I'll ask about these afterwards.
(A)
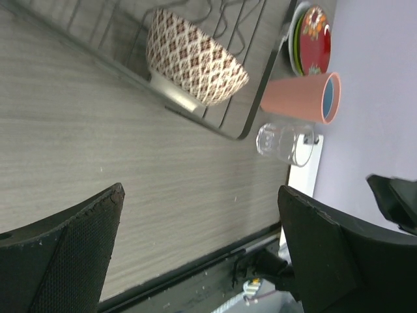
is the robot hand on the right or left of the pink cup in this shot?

left

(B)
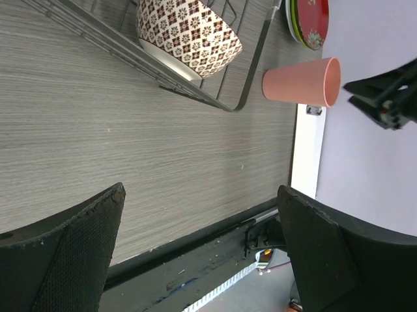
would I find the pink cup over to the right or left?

right

